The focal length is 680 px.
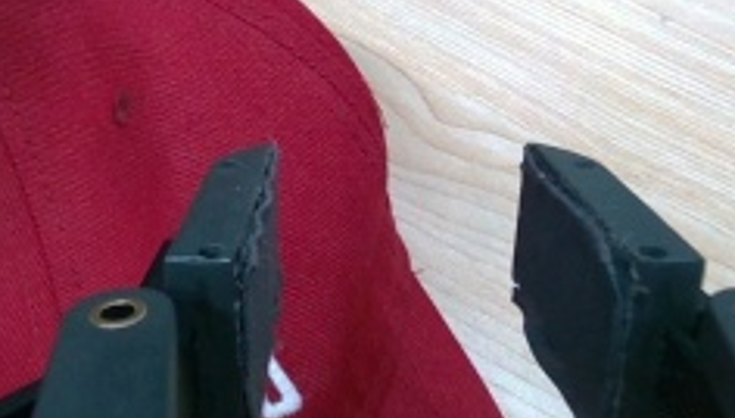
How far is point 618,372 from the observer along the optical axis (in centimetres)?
7.7

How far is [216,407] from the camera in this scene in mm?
74

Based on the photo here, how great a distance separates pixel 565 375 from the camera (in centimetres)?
8.9

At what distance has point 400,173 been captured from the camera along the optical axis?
0.713 feet

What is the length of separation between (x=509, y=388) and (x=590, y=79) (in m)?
0.118

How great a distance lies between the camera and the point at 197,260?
7.1 cm

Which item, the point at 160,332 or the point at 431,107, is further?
the point at 431,107

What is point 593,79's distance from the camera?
23.9cm

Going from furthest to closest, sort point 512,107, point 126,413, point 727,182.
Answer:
point 512,107
point 727,182
point 126,413

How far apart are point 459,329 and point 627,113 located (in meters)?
0.100

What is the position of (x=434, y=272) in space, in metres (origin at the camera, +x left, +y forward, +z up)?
(-0.019, 0.196, -0.018)

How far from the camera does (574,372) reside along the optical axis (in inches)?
3.41

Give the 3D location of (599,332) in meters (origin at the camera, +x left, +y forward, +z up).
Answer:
(-0.026, 0.079, -0.014)

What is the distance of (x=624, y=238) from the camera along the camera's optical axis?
76 millimetres

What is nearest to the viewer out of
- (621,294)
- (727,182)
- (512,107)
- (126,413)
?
(126,413)

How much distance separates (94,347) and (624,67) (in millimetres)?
225

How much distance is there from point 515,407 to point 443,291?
0.117 ft

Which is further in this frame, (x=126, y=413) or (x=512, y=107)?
(x=512, y=107)

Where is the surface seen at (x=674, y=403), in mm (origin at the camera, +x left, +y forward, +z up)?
(-32, 75, -20)

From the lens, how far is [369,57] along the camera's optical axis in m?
0.249

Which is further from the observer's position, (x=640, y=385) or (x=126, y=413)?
(x=640, y=385)

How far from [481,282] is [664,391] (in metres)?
0.118

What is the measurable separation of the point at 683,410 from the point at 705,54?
209 millimetres
